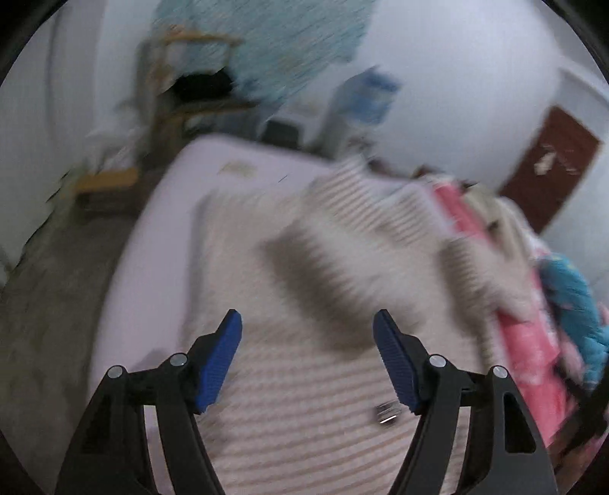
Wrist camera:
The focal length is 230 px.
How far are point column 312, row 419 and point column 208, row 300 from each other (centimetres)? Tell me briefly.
About 14.2 centimeters, straight-line.
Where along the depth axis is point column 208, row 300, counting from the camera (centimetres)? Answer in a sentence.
It's 19.5 centimeters away.
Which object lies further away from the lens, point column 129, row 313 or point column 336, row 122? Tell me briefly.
Point column 336, row 122, I'd say.
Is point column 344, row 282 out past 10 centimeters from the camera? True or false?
True.
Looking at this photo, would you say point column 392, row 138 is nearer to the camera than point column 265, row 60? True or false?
False.
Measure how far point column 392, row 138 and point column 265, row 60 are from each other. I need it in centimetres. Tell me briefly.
104.0 centimeters or so.
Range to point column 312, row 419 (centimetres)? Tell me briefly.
17.0 centimeters.
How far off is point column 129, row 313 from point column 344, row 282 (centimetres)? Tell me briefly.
approx 22.2 centimeters
